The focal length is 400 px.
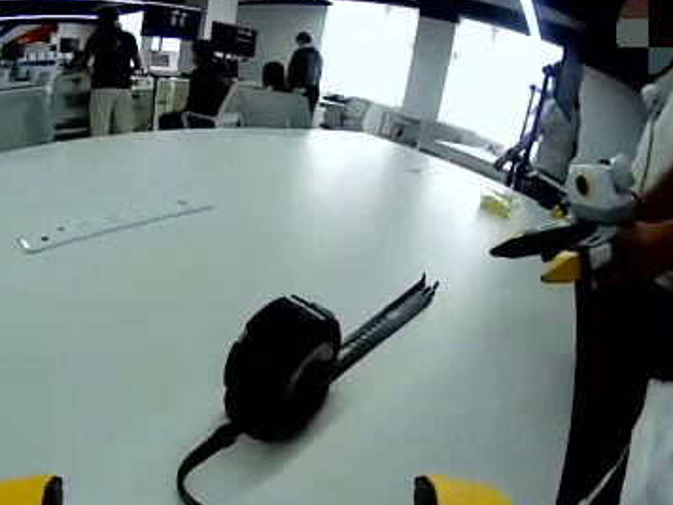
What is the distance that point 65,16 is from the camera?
473.2 cm

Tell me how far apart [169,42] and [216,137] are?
297.9 centimetres

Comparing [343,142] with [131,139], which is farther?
[343,142]

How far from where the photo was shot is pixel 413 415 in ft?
1.000

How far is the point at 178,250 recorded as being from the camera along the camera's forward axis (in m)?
0.451

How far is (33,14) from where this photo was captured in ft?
14.589

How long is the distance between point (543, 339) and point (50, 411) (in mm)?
560

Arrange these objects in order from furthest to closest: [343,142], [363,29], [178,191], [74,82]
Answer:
1. [363,29]
2. [74,82]
3. [343,142]
4. [178,191]

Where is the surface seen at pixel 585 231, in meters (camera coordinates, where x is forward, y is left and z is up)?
(0.416, -0.303, 0.034)

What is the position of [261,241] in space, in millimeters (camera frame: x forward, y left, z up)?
(529, 100, 16)

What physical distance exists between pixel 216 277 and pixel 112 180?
378 millimetres

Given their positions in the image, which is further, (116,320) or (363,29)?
(363,29)

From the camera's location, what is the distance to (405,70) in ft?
17.774

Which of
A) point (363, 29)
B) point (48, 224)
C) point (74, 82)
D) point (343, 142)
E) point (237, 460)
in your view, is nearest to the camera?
point (237, 460)

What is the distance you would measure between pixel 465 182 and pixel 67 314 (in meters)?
1.444

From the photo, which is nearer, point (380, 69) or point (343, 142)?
point (343, 142)

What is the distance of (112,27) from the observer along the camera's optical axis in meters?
2.326

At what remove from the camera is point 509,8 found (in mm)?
4305

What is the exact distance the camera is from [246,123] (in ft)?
5.122

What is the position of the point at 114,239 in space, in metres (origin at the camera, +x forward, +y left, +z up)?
(0.439, 0.271, 0.022)

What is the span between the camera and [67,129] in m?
2.610

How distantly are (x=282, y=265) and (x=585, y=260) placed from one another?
0.347m

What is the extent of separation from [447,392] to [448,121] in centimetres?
548.6
